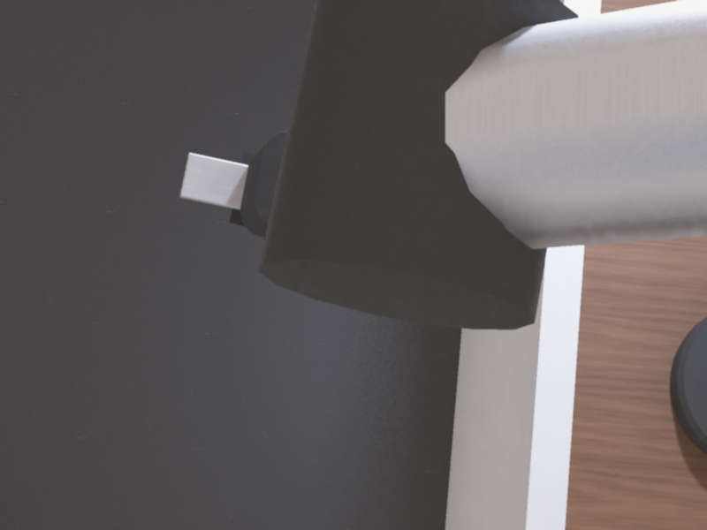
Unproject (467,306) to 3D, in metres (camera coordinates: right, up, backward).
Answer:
(0.036, -0.013, -0.462)

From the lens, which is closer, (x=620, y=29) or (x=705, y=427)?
(x=620, y=29)

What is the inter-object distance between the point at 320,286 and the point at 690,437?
1.957 ft

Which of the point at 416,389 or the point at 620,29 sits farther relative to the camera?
the point at 416,389

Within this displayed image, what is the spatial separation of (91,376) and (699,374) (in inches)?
45.16

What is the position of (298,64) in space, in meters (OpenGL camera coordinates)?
(-0.078, 0.282, -2.052)

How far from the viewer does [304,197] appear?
445mm

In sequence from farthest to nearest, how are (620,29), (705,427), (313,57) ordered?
(705,427), (313,57), (620,29)

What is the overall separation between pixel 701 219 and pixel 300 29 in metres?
1.693

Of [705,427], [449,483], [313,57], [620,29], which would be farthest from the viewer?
[449,483]

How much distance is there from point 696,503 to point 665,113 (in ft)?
2.194

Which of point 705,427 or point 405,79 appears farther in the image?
point 705,427

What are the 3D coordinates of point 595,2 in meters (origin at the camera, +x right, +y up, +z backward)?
(0.135, 0.147, -0.813)

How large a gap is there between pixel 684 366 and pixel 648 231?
1.953 feet

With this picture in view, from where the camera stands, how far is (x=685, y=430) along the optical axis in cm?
101.2

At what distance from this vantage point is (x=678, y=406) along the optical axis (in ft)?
3.293

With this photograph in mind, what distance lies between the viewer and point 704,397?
0.991 metres

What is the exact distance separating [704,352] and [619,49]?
622mm

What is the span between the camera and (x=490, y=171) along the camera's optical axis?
0.428 m

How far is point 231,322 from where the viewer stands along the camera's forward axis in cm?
198.4

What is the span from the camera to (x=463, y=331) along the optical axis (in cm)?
190.7

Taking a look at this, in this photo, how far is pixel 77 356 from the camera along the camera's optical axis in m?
1.980

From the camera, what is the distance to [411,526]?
1925mm
